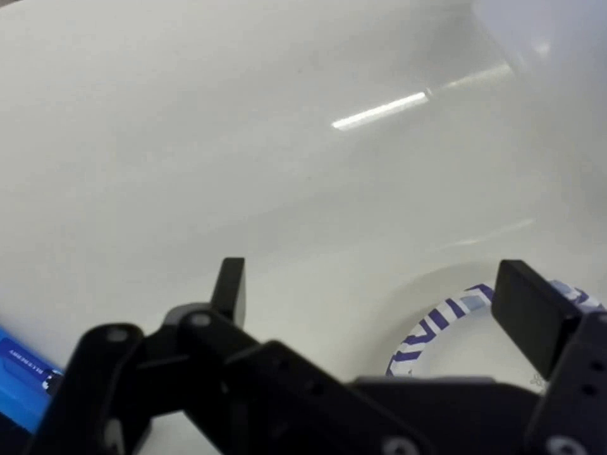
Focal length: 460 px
In this image, the depth of the surface at (25, 253) is roughly 10.7 in.
The Euclidean distance from the surface at (436, 434) to the surface at (395, 187) measures 8.2 in.
In camera coordinates, the surface at (395, 187) has a depth of 11.0 in.
Looking at the surface at (436, 434) and the surface at (325, 110), the one further back is the surface at (325, 110).
